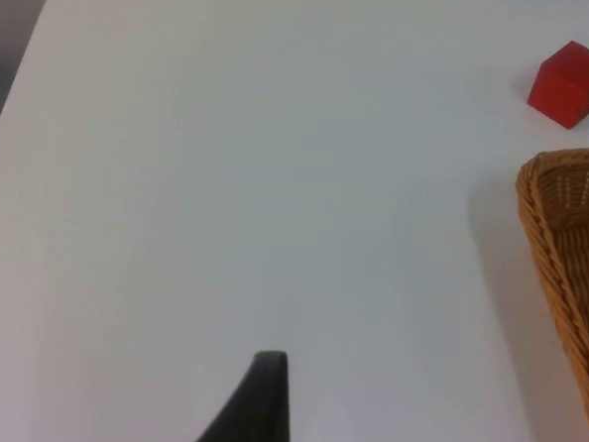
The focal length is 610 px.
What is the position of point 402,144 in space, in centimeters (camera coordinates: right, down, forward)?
(9.9, -7.1, 55.8)

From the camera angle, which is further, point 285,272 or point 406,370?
point 285,272

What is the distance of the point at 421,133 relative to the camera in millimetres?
565

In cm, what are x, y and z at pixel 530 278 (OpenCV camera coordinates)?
(18.6, 4.6, 47.7)

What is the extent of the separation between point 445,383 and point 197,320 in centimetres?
18.9

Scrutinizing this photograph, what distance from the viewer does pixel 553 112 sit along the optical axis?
56.3 cm

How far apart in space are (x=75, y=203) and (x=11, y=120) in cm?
12.6

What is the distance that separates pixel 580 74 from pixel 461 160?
12.4 cm

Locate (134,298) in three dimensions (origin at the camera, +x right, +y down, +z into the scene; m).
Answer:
(-0.125, 0.061, 0.478)

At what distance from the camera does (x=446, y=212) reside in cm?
51.5

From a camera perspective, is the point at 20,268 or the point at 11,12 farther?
the point at 11,12

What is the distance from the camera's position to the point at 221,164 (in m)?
0.551

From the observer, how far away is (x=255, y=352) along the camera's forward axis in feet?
1.478

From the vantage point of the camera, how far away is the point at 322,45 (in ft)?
2.086

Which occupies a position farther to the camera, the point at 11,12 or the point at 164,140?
the point at 11,12

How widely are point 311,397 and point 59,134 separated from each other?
34.2 cm

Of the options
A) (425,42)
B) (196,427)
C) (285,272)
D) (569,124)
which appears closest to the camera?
(196,427)

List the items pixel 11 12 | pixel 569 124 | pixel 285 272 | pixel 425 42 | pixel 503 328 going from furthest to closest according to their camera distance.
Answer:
1. pixel 11 12
2. pixel 425 42
3. pixel 569 124
4. pixel 285 272
5. pixel 503 328

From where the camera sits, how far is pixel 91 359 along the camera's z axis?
45.2 centimetres

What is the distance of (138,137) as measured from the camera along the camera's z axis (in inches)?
22.50

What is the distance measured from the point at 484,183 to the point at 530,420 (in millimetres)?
204

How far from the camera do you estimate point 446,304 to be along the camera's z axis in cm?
46.8

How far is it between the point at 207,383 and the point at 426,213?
0.744 ft
